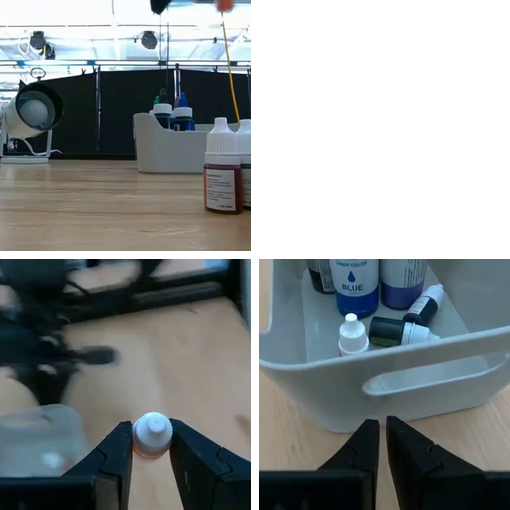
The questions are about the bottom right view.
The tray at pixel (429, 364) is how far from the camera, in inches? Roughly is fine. 3
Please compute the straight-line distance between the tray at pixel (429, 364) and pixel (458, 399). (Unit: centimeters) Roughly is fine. 5
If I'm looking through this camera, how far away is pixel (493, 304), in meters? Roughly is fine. 0.15
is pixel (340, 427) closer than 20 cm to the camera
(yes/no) Yes.
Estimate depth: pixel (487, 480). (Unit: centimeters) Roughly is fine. 4
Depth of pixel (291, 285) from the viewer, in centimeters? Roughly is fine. 17
